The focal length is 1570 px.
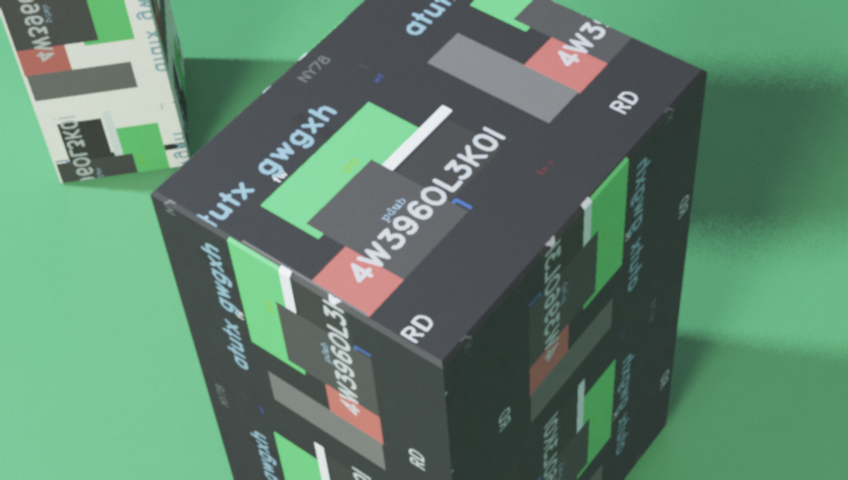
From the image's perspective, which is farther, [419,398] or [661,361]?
[661,361]

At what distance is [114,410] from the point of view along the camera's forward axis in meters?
0.400

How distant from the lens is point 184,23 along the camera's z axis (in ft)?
1.608

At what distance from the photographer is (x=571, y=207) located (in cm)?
27.3

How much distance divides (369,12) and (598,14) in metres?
0.188

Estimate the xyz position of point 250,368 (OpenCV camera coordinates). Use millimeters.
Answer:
(-34, 25, 306)

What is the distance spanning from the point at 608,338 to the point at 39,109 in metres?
0.187

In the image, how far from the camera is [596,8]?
19.05 inches

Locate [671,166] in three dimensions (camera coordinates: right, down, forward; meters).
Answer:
(0.047, -0.014, 0.301)

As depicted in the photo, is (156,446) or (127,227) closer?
(156,446)

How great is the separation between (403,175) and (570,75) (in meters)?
0.039

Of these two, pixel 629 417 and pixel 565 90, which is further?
pixel 629 417

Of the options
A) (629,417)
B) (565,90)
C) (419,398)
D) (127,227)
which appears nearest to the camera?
(419,398)

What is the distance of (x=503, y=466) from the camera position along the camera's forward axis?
0.985ft

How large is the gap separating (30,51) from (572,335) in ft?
0.605

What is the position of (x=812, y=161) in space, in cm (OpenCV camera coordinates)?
(10.9, -2.2, 44.0)

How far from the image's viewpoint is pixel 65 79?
16.50 inches

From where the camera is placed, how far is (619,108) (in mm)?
287

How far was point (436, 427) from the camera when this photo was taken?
0.270 metres

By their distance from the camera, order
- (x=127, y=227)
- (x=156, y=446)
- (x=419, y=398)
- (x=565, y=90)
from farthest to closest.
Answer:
(x=127, y=227)
(x=156, y=446)
(x=565, y=90)
(x=419, y=398)

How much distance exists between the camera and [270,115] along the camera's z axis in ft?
0.954

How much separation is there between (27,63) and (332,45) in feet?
0.463

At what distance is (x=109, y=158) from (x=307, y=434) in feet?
0.530
